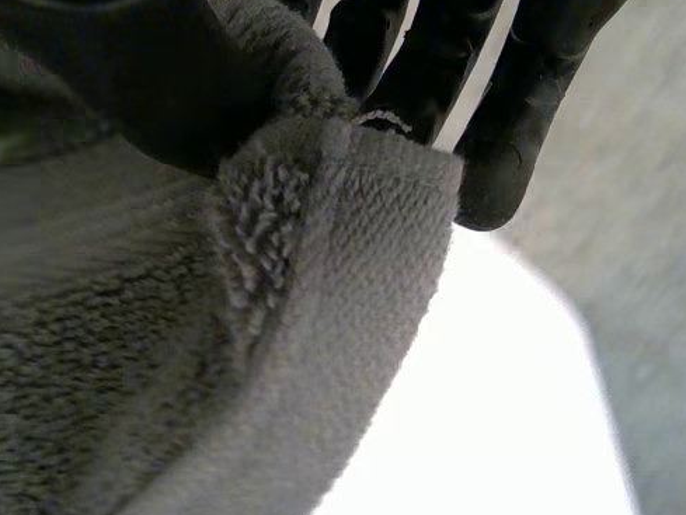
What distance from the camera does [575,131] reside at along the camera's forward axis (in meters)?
0.555

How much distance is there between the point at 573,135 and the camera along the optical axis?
55.7 cm

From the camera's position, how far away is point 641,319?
620 mm

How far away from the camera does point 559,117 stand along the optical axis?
1.814 ft

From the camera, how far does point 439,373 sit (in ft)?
1.083

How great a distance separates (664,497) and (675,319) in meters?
0.247

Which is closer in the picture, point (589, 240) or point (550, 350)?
point (550, 350)

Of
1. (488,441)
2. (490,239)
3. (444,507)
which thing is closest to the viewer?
(444,507)

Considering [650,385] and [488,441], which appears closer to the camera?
[488,441]

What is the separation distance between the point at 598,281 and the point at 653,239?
0.069m

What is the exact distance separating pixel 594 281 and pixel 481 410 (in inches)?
13.54

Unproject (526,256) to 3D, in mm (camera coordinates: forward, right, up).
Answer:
(617, 199, 2)

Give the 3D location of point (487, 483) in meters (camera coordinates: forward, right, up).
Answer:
(0.292, 0.073, -0.115)

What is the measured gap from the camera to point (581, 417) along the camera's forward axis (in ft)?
1.425

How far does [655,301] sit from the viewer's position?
60.8cm

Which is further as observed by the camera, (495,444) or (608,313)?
(608,313)

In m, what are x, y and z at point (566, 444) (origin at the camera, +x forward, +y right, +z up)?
(0.385, 0.148, -0.124)

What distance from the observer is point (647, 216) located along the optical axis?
57.4 cm

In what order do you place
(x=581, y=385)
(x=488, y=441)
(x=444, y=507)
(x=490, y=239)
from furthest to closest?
(x=490, y=239), (x=581, y=385), (x=488, y=441), (x=444, y=507)

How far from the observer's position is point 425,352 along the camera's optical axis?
1.097 ft

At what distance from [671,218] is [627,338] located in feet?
0.474

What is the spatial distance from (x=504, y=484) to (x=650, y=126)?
1.310ft

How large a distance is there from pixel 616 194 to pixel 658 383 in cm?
23.1
